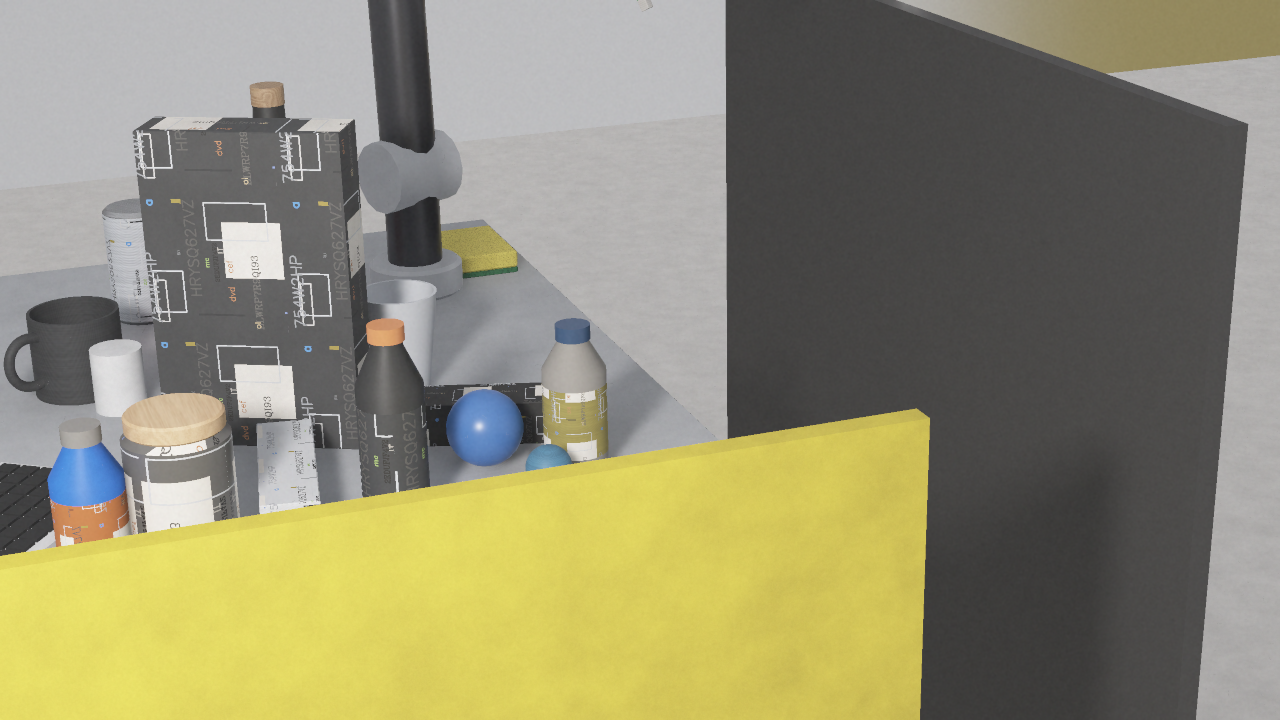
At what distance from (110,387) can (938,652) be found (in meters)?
0.920

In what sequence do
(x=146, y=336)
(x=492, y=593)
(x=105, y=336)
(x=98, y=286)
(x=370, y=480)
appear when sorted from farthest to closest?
(x=98, y=286) → (x=146, y=336) → (x=105, y=336) → (x=370, y=480) → (x=492, y=593)

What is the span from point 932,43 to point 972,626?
602 mm

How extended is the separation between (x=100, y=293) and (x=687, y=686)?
1.060 metres

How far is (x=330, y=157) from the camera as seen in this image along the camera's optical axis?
66.28 inches

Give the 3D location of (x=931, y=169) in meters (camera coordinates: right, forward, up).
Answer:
(0.296, 2.032, 0.193)

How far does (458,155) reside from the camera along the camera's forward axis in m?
2.150

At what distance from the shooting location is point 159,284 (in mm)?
1744

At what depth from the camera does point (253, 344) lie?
1753 mm

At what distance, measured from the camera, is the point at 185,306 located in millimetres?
1748

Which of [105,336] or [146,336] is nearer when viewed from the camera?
[105,336]

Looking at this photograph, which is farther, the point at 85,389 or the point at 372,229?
the point at 372,229

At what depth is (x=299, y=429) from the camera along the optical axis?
1722 mm

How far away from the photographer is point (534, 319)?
2098mm

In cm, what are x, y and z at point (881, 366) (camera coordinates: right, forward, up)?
(26.6, 220.6, -0.7)

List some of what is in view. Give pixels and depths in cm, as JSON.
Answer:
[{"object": "box", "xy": [286, 466], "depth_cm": 164.7}, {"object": "jar", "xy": [178, 462], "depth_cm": 149.2}]

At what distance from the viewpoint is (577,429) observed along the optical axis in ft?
5.557

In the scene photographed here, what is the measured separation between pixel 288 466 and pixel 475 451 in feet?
0.524
